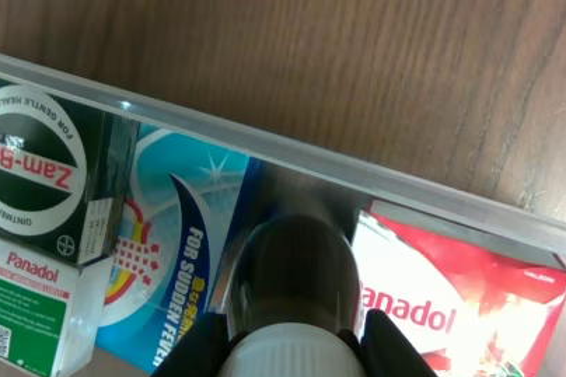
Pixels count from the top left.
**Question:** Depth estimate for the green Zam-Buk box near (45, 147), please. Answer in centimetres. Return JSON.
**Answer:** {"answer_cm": 16.6}

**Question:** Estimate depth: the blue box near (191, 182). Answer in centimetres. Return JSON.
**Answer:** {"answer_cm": 18.1}

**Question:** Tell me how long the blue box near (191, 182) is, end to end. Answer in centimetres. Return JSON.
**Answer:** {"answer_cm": 10.0}

